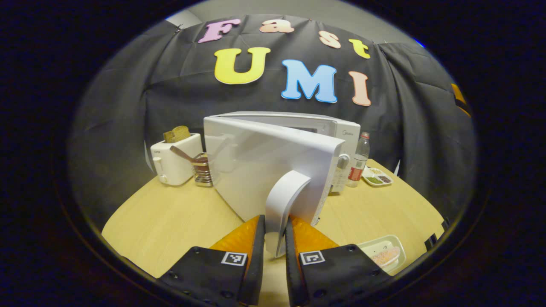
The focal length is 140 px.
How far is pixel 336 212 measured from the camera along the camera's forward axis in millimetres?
353

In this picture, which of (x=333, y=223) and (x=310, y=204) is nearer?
(x=310, y=204)

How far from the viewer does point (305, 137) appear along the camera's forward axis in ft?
0.39

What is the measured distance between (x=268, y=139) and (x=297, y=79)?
776 mm

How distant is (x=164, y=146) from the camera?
1.216 ft

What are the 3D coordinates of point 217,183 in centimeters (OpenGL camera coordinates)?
(-17.2, -9.2, -37.1)

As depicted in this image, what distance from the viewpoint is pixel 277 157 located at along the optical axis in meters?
0.14

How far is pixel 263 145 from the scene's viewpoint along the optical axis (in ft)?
0.51

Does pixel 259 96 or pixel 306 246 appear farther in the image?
pixel 259 96

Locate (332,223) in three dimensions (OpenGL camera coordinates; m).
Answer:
(0.161, -0.214, -0.312)

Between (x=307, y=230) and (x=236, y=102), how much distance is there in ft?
2.62

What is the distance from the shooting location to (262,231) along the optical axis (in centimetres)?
10.6

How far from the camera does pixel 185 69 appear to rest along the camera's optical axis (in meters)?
0.54

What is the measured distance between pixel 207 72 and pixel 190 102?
0.23 metres

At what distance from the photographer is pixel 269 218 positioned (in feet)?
0.40

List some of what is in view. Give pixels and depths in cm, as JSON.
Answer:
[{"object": "microwave door handle", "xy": [285, 201], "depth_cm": 10.8}, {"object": "toaster", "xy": [175, 159], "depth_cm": 40.2}, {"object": "wooden desk", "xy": [170, 222], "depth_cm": 25.5}]

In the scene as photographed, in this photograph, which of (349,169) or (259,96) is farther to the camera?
(259,96)

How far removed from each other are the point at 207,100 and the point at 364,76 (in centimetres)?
112.2
